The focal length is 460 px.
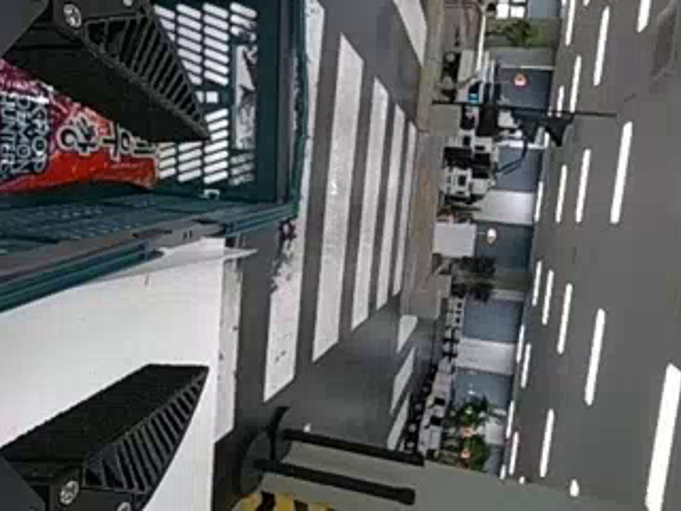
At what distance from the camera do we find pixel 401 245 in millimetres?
6076

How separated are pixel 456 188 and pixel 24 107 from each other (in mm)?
8987

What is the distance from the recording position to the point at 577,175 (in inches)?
328.58

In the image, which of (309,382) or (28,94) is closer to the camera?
(28,94)

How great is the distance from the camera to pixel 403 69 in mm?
4986

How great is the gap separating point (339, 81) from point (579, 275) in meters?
5.91

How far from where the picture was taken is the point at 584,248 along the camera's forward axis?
23.494 feet

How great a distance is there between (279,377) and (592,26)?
920.7 cm

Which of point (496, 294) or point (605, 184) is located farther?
point (496, 294)

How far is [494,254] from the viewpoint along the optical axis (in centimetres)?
1359.0

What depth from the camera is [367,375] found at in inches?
197.62

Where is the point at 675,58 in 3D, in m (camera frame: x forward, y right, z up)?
(4.246, 3.275, 1.926)

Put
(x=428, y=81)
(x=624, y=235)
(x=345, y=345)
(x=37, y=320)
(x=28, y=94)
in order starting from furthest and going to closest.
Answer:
(x=428, y=81)
(x=624, y=235)
(x=345, y=345)
(x=37, y=320)
(x=28, y=94)

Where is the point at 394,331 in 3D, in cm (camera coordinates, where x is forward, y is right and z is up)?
(636.4, 76.5, -104.7)

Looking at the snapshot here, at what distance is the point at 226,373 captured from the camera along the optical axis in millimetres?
2169

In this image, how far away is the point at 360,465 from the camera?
293.2cm

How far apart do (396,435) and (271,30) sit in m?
8.33

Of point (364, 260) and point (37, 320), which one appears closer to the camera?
point (37, 320)

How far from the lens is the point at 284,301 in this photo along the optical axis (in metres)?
2.68

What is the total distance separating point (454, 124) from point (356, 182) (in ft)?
10.76

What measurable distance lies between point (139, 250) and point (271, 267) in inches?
88.19

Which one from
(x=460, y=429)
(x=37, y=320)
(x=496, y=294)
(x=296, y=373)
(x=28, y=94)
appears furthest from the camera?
(x=496, y=294)

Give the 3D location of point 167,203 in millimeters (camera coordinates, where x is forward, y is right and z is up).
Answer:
(403, -147, 45)
